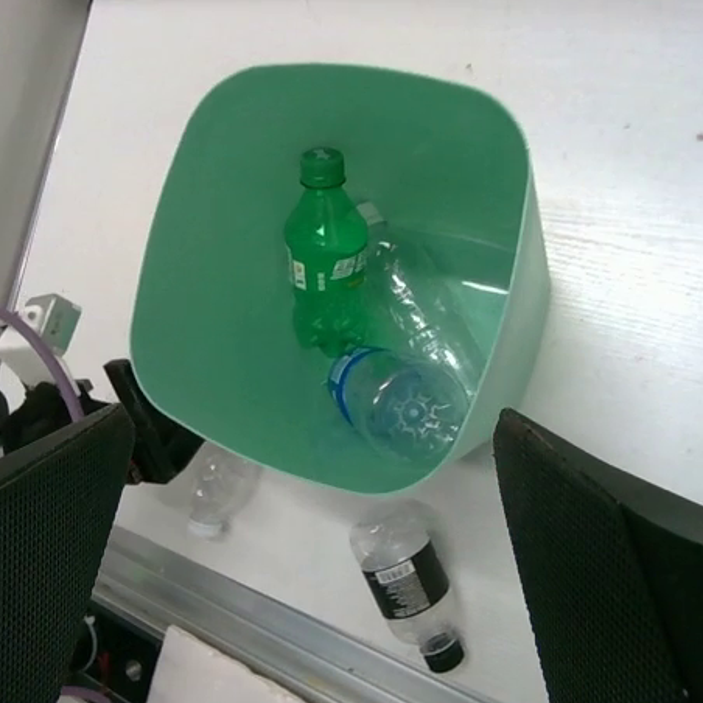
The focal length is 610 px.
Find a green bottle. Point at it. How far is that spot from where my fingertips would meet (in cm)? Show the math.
Where the fingertips would meet: pixel (310, 417), depth: about 14.9 cm
Green bottle: pixel (324, 230), depth: about 42.9 cm
Ahead = object depth - fingertip depth = 42.9 - 14.9 = 28.0 cm
Right of the fingertips: about -0.2 cm
Down from the fingertips: about -10.0 cm
Total distance = sqrt(ahead^2 + right^2 + down^2) = sqrt(28.0^2 + (-0.2)^2 + (-10.0)^2) = 29.7 cm
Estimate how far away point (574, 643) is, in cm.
9.9
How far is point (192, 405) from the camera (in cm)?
34.7
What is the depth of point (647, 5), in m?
0.494
